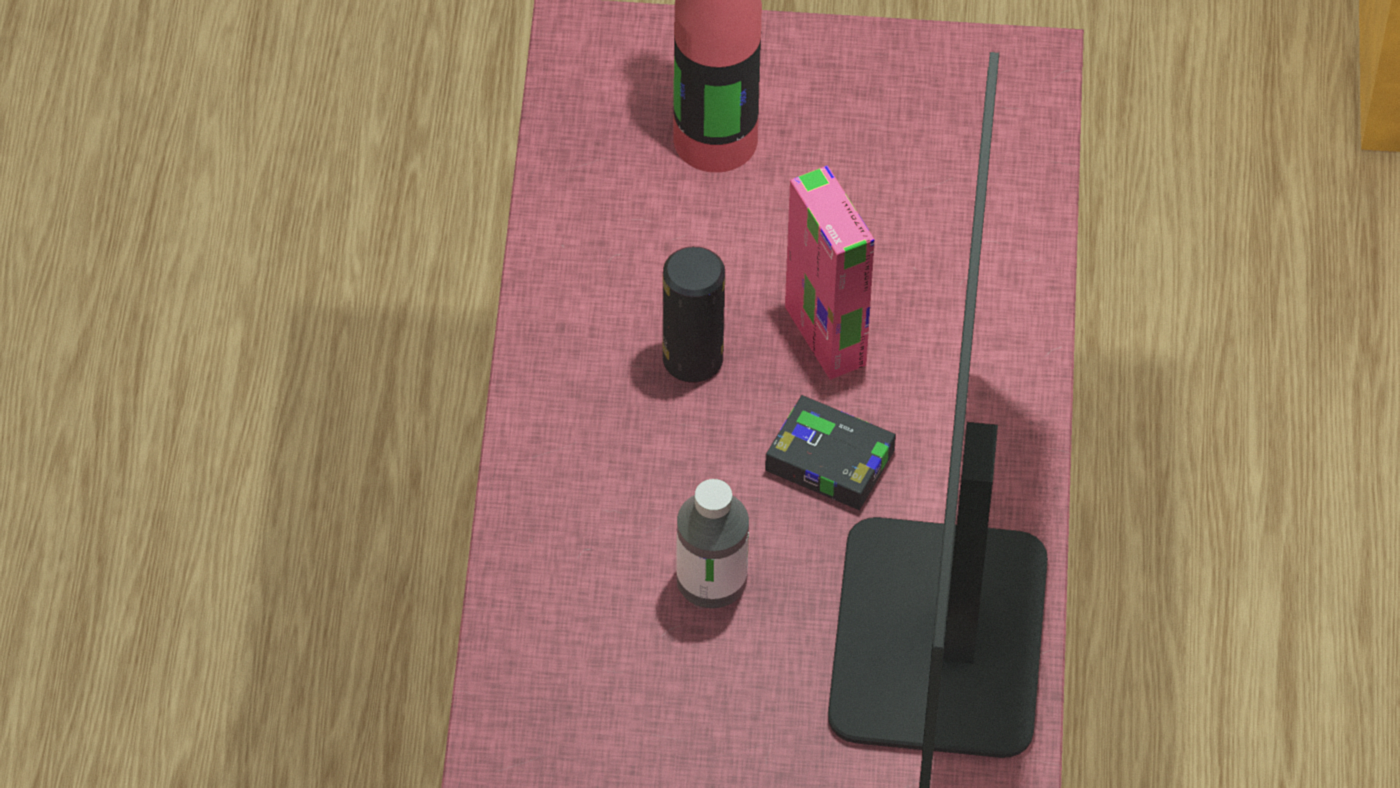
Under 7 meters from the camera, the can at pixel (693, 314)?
Yes
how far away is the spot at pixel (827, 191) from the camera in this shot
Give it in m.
3.91 meters
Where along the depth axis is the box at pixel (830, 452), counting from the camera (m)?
3.94 meters
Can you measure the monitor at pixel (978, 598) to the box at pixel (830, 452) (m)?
0.24 meters
